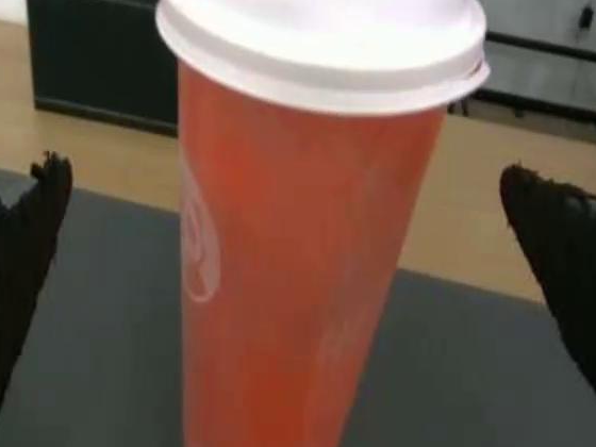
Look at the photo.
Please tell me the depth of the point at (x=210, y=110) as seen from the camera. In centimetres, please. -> about 13.0 cm
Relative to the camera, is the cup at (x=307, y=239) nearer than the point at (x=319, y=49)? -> nope
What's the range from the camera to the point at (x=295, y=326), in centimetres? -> about 15.1 cm
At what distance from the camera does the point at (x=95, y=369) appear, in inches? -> about 9.8 in
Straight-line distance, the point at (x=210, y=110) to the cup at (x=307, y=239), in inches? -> about 1.4 in
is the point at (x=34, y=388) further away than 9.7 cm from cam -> yep
